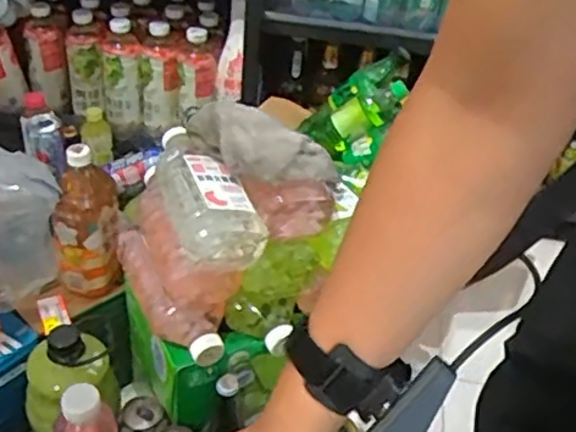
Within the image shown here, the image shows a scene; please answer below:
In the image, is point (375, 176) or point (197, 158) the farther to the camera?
point (197, 158)

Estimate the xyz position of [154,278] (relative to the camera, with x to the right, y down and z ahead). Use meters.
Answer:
(-0.165, 0.077, 0.866)

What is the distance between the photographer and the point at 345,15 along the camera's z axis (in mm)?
1286

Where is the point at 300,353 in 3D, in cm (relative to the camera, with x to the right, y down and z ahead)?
(0.7, 7.8, 40.5)

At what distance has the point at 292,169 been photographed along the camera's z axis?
843 millimetres

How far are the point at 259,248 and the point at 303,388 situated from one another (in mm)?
412

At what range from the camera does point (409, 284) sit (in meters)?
0.381

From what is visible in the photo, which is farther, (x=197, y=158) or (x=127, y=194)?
(x=127, y=194)

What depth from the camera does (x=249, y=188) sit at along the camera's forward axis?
829 millimetres

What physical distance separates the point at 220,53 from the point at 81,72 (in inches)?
11.87

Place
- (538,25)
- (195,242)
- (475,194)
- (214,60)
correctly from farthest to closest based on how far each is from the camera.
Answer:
(214,60), (195,242), (475,194), (538,25)

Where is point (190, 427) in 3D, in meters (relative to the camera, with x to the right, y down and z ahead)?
(-0.125, 0.273, 0.909)

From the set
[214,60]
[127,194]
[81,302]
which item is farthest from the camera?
[214,60]

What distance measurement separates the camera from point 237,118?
0.824 m

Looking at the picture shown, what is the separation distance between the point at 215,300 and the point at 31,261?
29.3cm

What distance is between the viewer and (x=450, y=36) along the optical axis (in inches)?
13.66

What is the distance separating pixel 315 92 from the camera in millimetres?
1357

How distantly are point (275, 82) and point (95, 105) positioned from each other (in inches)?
15.82

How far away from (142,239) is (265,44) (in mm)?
542

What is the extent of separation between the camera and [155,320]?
2.876 ft

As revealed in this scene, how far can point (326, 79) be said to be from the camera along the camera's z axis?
1336 mm

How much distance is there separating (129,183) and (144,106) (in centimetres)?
39.9

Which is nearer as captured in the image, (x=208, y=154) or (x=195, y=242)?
(x=195, y=242)
